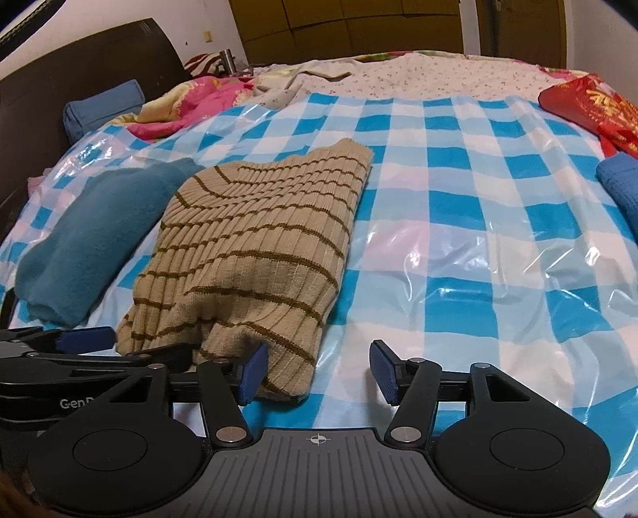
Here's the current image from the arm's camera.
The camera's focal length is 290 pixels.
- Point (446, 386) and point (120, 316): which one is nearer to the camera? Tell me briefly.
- Point (446, 386) is closest.
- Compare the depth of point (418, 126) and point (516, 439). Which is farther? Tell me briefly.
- Point (418, 126) is the farther one.
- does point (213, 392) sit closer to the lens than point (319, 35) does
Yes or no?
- yes
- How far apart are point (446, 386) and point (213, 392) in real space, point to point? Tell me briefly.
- Around 7.1 cm, point to point.
